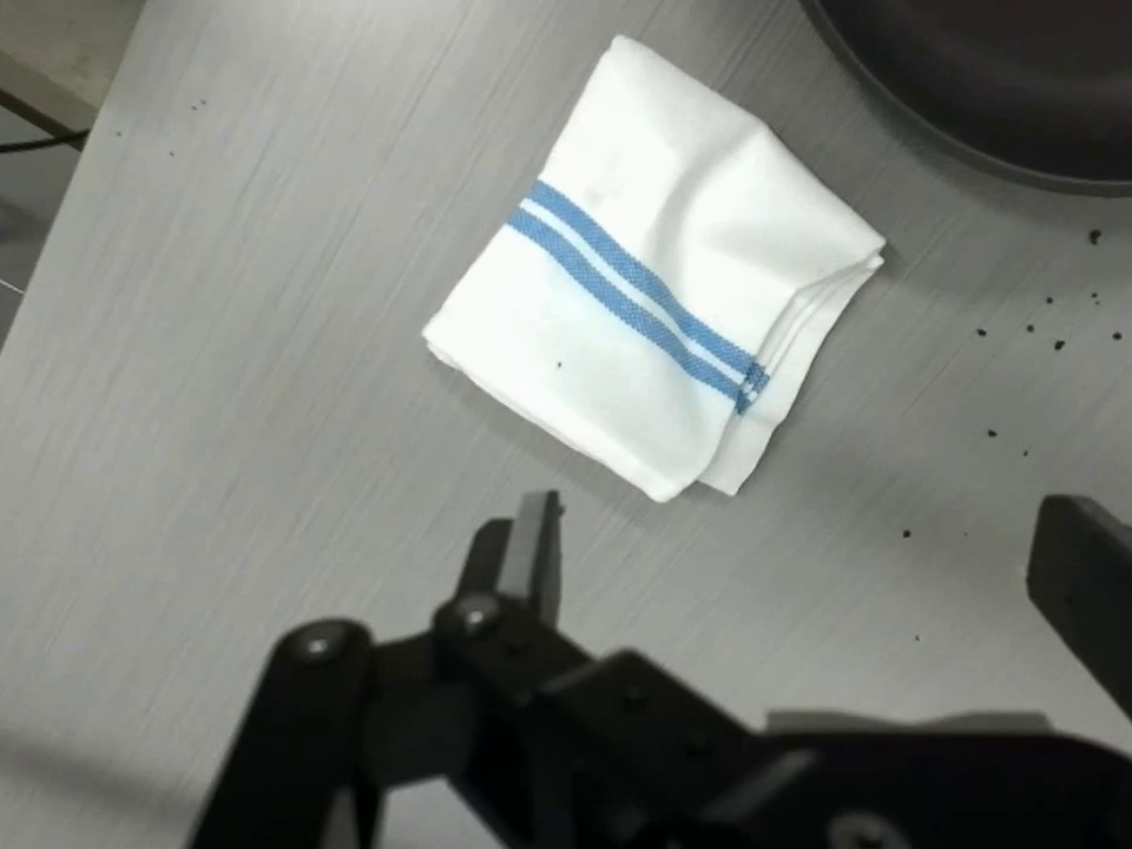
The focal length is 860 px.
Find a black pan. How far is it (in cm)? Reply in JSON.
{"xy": [1098, 96], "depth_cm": 36.2}
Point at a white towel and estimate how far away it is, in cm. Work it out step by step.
Position in the image: (637, 316)
Opposite edges: (562, 440), (766, 127)
Size in pixels = sqrt((766 - 562)^2 + (440 - 127)^2) = 374 px
Real size: about 16.6 cm
Distance = focal length * real size / size in pixels = 860 * 16.6 / 374 = 38.2 cm
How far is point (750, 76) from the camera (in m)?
0.37
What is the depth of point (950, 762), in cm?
9.2
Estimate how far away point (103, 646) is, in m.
0.48
